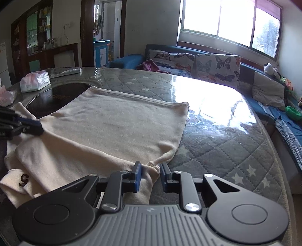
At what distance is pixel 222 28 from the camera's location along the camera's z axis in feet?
6.51

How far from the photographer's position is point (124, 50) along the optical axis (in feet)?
6.55

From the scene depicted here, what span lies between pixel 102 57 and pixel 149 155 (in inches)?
142.82

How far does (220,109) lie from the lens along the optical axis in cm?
36.2

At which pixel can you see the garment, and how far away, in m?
(116, 129), 0.248 m

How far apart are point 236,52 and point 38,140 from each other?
112.87 inches

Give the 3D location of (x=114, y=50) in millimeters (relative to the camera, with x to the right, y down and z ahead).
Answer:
(-1113, -2281, 3950)

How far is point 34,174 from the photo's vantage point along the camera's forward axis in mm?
128

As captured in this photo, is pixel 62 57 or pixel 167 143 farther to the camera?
pixel 62 57

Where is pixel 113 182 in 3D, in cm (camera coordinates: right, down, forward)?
(-2.3, 3.6, 7.9)

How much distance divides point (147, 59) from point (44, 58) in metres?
1.62

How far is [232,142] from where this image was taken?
0.817ft

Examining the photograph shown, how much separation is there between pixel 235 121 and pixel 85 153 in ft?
1.12

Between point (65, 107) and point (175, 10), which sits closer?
point (65, 107)

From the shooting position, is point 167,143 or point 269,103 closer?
point 167,143

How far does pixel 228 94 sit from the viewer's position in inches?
18.56

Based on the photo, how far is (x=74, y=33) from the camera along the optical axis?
1.96 m

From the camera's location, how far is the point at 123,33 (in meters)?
1.85
